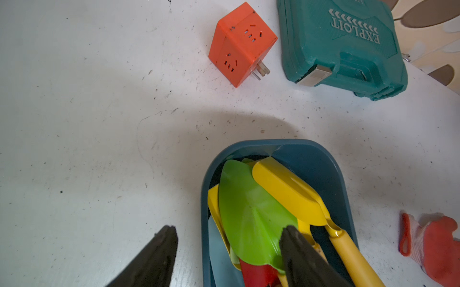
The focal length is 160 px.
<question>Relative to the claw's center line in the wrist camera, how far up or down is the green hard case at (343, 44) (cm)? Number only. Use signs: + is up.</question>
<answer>10.5</answer>
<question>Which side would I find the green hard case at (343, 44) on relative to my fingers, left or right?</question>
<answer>right</answer>
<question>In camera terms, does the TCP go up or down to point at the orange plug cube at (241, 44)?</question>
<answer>up</answer>
